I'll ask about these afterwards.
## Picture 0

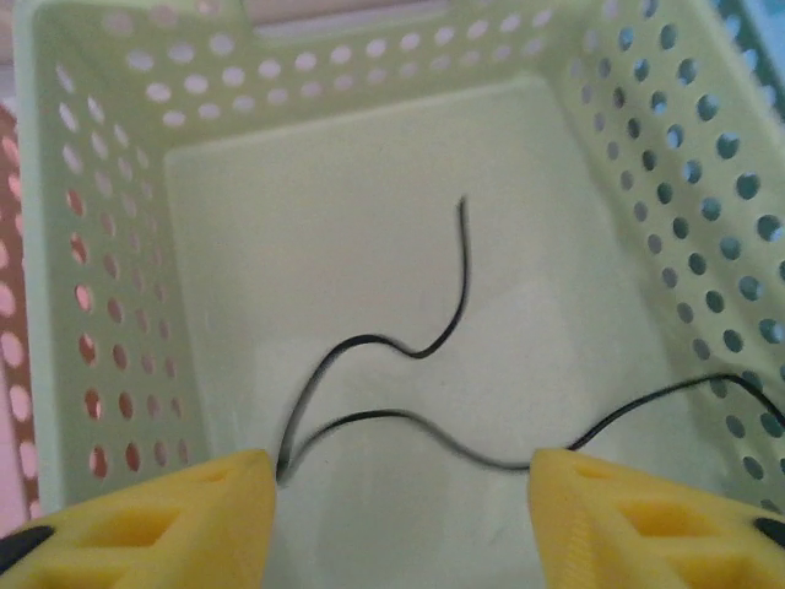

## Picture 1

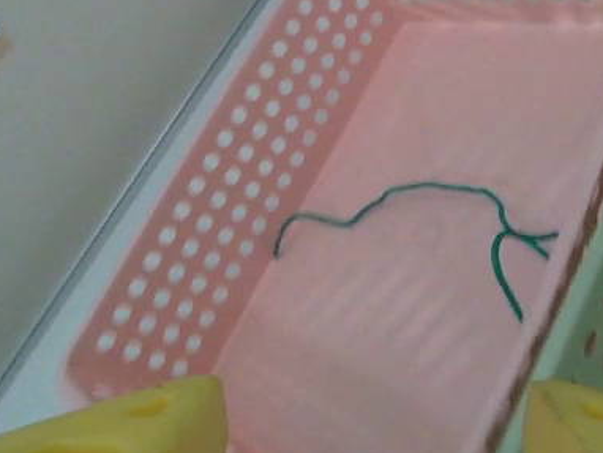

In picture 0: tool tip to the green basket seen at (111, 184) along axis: 9.0 centimeters
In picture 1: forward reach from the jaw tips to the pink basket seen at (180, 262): 20.2 centimeters
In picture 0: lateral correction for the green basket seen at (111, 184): Left by 9.6 centimeters
